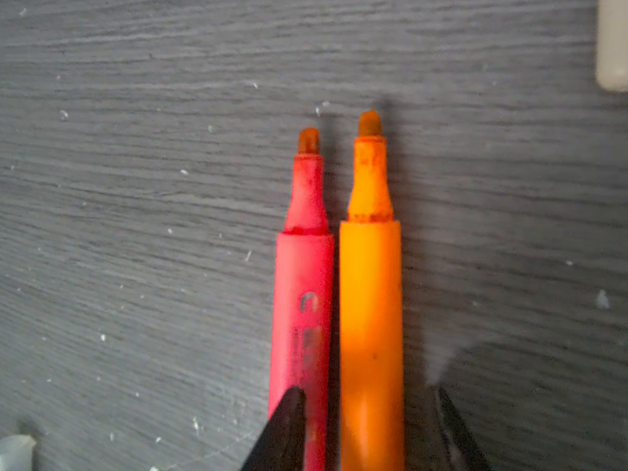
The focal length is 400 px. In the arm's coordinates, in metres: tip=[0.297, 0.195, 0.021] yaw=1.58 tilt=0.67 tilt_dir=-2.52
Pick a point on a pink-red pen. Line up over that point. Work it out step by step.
Pink-red pen: pixel (304, 313)
Where the gripper would land: (375, 405)
Offset right in the image ≈ -0.016 m
Offset up in the image ≈ 0.020 m
Image right, in the arm's axes = (cos(yaw), sin(yaw)) = (cos(1.58), sin(1.58)) = (-0.009, 1.000)
Image up, in the arm's axes = (-sin(yaw), cos(yaw)) = (-1.000, -0.009)
Move = offset right * image right + offset up * image up = -0.016 * (-0.009, 1.000) + 0.020 * (-1.000, -0.009) = (-0.020, -0.016) m
New position = tip + move = (0.297, 0.195) + (-0.020, -0.016) = (0.277, 0.179) m
Length of the move = sqrt((-0.020)^2 + (-0.016)^2) = 0.026 m
Lined up to begin with (within 0.02 m)? 0.026 >= 0.02, so no
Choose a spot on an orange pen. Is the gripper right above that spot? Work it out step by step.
Orange pen: pixel (370, 300)
Where the gripper would land: (375, 405)
Offset right in the image ≈ 0.002 m
Offset up in the image ≈ 0.025 m
Image right, in the arm's axes = (cos(yaw), sin(yaw)) = (cos(1.58), sin(1.58)) = (-0.009, 1.000)
Image up, in the arm's axes = (-sin(yaw), cos(yaw)) = (-1.000, -0.009)
Move = offset right * image right + offset up * image up = 0.002 * (-0.009, 1.000) + 0.025 * (-1.000, -0.009) = (-0.025, 0.002) m
New position = tip + move = (0.297, 0.195) + (-0.025, 0.002) = (0.272, 0.197) m
Length of the move = sqrt((-0.025)^2 + 0.002^2) = 0.025 m
Lined up (within 0.02 m)? 0.025 >= 0.02, so no
